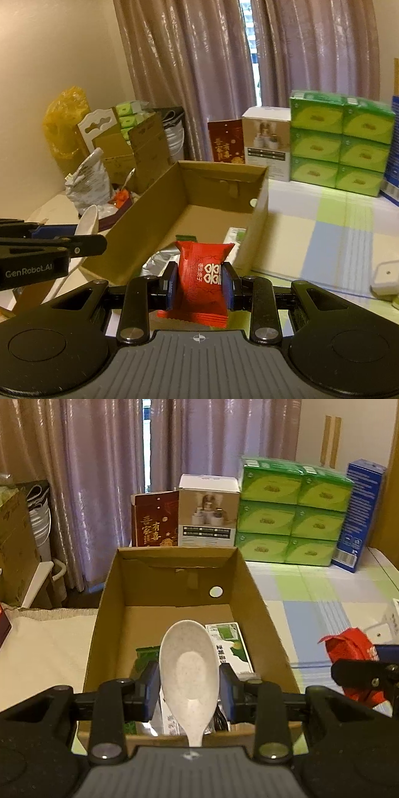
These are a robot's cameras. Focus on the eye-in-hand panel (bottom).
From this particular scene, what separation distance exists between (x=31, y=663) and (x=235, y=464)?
1348 mm

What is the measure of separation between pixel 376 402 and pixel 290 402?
750 millimetres

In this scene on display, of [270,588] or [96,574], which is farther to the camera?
[96,574]

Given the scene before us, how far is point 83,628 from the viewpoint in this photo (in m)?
0.867

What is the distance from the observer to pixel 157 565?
0.491m

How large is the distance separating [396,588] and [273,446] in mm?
1100

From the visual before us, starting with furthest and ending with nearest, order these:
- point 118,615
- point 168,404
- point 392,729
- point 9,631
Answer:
point 168,404 → point 9,631 → point 118,615 → point 392,729

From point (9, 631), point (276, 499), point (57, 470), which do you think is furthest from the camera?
point (57, 470)

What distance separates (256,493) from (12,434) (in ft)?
5.087

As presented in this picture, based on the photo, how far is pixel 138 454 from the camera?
1.358 meters

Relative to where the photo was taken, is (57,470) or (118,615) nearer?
(118,615)

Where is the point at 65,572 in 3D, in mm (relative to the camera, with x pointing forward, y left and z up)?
(1555, 791, 154)

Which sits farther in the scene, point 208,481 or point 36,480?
point 36,480

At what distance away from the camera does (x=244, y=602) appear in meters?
0.463

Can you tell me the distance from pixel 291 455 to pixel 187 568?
4.203 ft

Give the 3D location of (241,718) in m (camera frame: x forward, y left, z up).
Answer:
(0.098, -0.016, -0.044)

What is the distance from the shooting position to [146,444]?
1337mm

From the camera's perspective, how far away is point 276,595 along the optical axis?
60.4cm

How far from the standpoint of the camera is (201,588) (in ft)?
1.743

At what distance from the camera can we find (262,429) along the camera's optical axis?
1291 mm

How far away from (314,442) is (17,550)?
55.67 inches

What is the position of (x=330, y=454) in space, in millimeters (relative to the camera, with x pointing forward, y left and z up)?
(991, -547, 595)

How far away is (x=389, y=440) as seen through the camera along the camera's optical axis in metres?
0.628
